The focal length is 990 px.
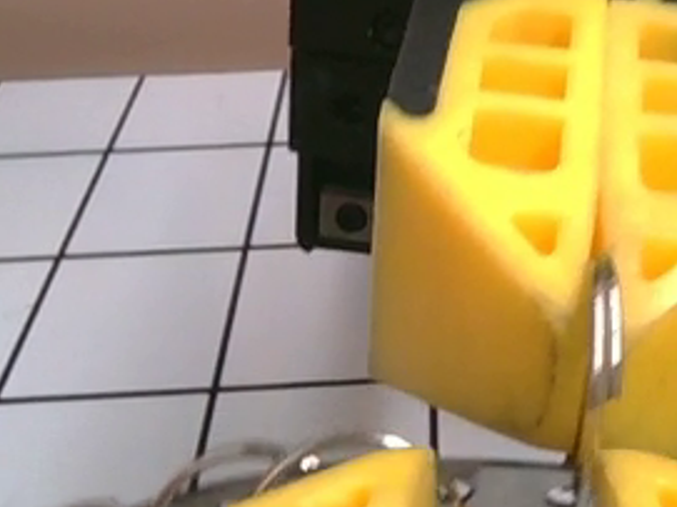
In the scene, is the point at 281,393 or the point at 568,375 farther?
the point at 281,393

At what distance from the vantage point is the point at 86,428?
46.8cm

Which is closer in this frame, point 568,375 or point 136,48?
point 568,375

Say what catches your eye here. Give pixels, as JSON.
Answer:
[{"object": "keyring", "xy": [605, 335]}]

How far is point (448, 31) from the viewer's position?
0.405 feet

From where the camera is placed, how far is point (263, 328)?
1.645ft

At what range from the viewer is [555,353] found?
90mm

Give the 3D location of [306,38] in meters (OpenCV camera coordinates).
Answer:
(-0.005, -0.035, 0.163)

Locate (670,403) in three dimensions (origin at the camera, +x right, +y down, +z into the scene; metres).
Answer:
(0.033, 0.015, 0.097)

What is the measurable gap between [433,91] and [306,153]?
63mm

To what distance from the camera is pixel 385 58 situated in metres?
0.162

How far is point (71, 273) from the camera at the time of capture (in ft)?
1.809

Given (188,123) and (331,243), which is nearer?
(331,243)

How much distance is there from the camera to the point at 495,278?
9.6 cm

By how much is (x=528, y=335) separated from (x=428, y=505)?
1.8 cm

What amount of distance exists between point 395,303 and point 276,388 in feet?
1.194

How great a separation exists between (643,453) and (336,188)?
101mm

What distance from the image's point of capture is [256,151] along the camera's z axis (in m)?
0.621
